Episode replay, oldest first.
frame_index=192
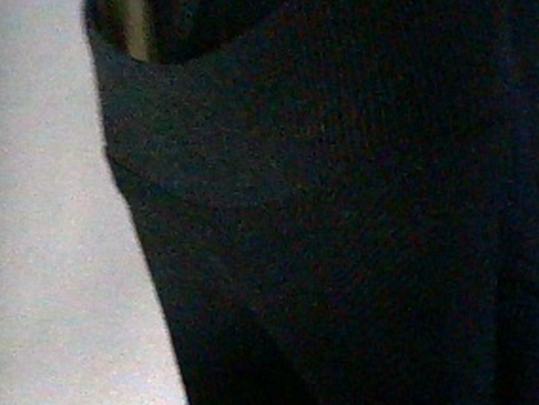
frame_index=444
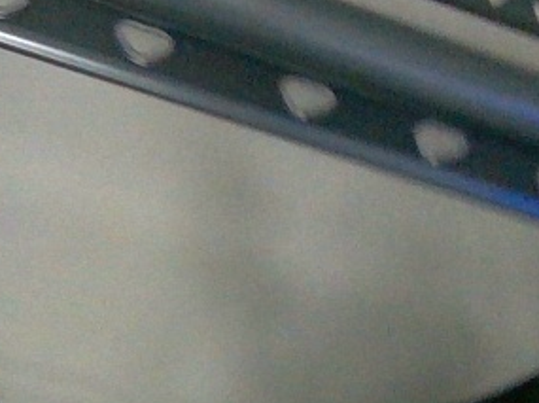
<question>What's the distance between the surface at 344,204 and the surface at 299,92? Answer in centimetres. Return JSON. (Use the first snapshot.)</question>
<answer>{"value_cm": 1.3}</answer>
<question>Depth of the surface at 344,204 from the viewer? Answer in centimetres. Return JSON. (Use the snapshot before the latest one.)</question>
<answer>{"value_cm": 7.8}</answer>
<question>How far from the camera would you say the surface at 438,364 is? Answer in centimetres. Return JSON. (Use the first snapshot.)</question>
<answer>{"value_cm": 7.0}</answer>
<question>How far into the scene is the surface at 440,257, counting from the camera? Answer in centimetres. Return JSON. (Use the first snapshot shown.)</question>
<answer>{"value_cm": 7.0}</answer>
